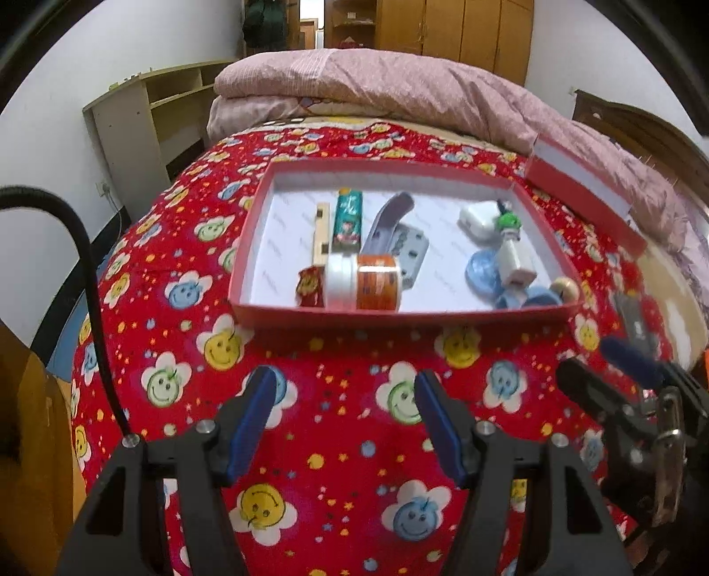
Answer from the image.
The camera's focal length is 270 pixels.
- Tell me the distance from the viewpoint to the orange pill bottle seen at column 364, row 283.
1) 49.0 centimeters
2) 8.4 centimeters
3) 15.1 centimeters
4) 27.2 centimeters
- 3) 15.1 centimeters
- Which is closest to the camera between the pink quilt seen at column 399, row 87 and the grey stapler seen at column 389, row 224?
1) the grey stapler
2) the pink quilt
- 1) the grey stapler
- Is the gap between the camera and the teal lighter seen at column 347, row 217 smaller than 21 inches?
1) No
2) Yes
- 2) Yes
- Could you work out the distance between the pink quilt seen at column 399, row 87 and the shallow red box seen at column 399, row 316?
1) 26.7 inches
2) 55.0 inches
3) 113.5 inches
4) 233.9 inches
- 1) 26.7 inches
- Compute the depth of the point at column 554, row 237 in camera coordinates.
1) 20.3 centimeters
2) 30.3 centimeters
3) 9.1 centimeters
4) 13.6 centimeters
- 1) 20.3 centimeters
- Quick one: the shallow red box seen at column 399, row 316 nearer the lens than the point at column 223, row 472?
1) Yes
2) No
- 2) No
